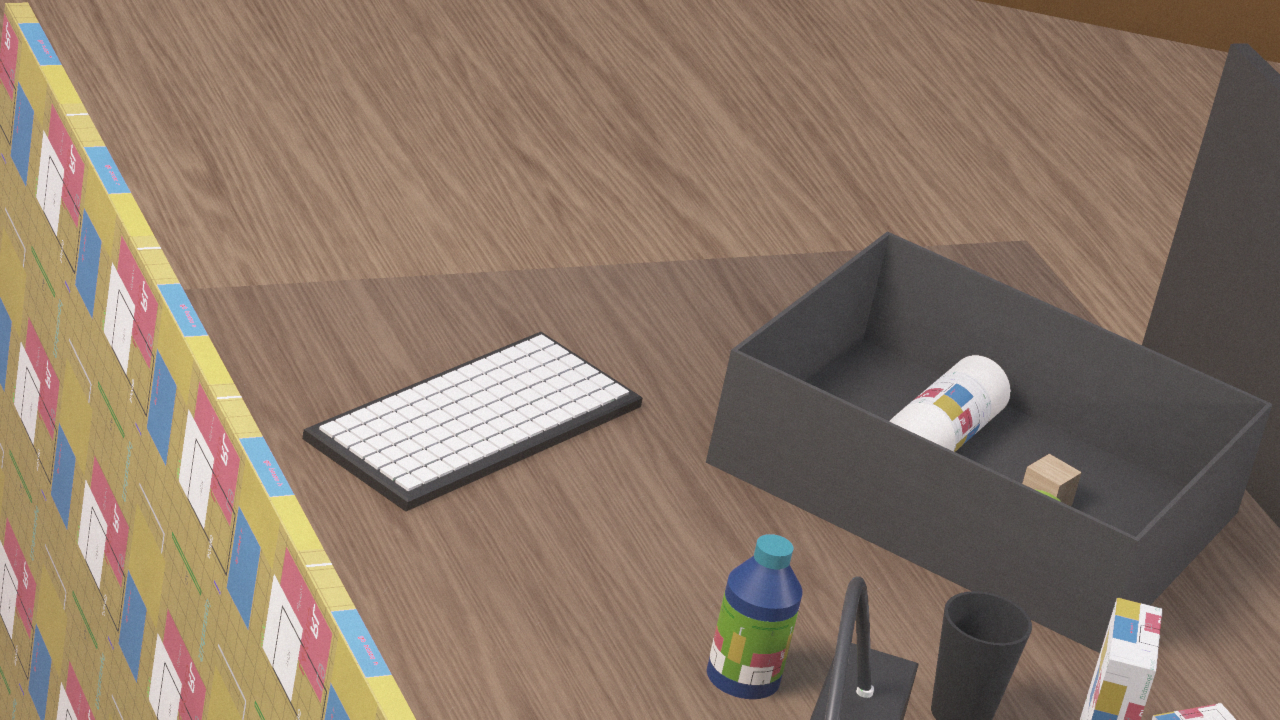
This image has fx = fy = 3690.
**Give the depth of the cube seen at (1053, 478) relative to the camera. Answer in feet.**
10.8 feet.

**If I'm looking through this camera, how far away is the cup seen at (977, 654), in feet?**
9.7 feet.

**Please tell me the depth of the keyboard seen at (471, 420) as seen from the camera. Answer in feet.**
10.7 feet.

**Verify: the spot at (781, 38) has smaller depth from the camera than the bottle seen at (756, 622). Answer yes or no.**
No.

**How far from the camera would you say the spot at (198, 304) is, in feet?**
11.0 feet.

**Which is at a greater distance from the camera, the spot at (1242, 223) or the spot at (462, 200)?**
The spot at (462, 200).

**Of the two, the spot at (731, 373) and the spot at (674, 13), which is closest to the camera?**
The spot at (731, 373).

